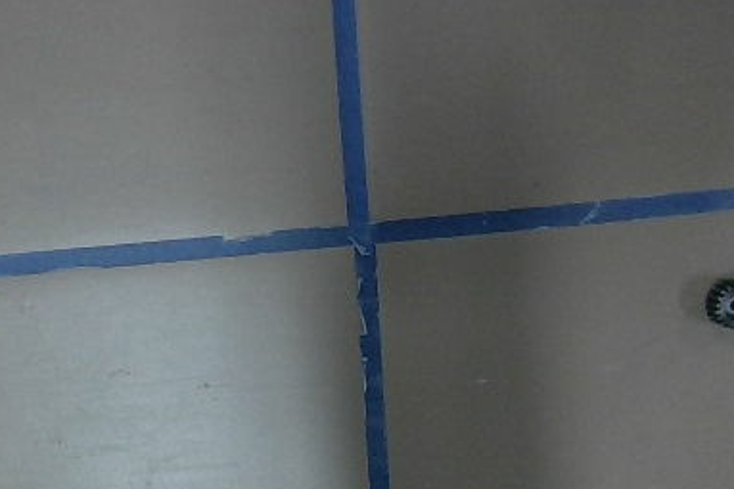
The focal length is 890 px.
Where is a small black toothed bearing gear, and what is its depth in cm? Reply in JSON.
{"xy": [733, 302], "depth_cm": 40.7}
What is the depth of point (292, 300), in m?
0.41
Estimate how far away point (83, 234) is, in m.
0.40
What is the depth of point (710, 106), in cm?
39.0
